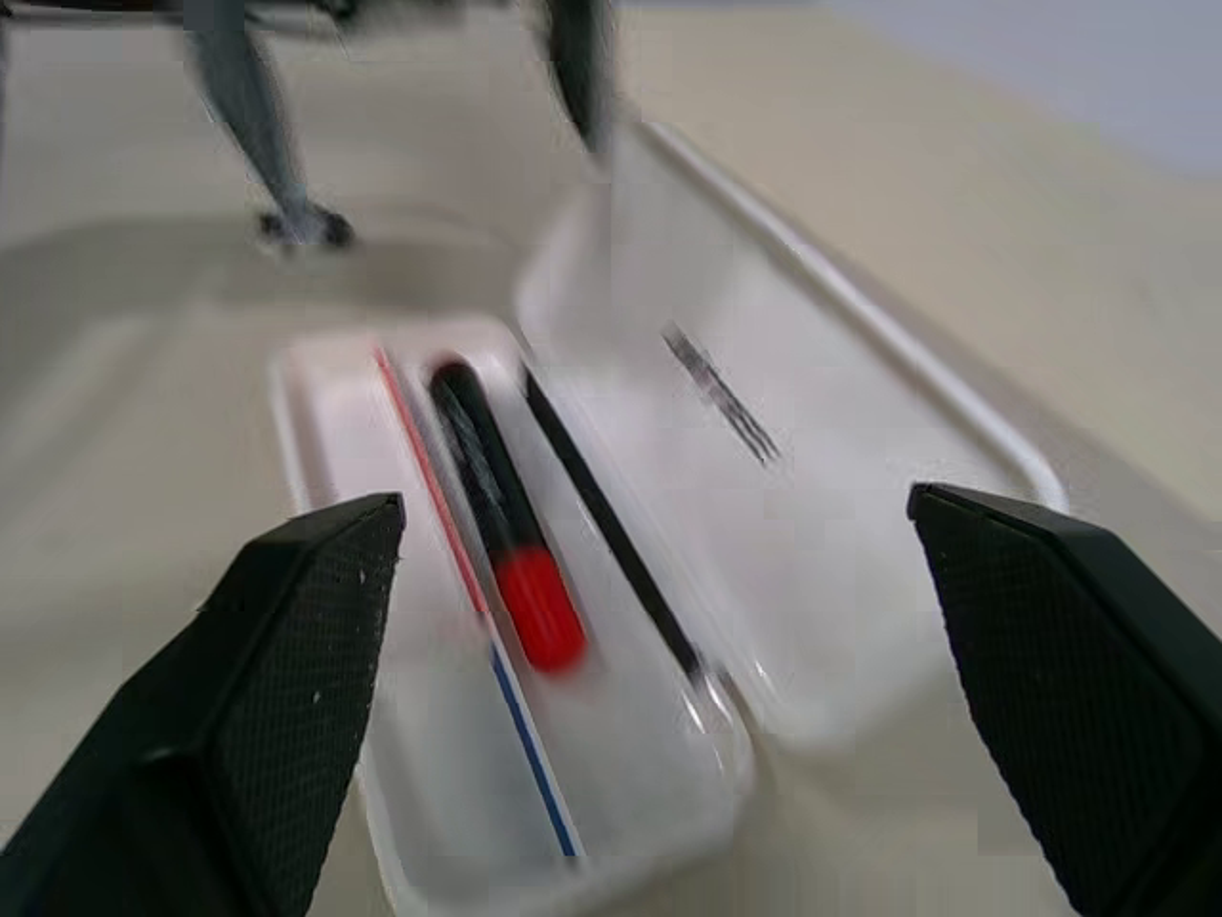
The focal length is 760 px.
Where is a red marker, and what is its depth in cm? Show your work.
Location: (537, 600)
Endpoints: (477, 527), (530, 506)
Span in the image = √((530 - 477)² + (527 - 506)²) = 57 px
True span ≈ 1.7 cm
Distance from the camera = focal length × true span / span in the image = 760 × 1.7 / 57 = 22.7 cm
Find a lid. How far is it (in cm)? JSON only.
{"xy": [753, 415], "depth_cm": 20.3}
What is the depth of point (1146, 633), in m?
0.062
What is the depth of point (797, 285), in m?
0.198
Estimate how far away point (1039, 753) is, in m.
0.072
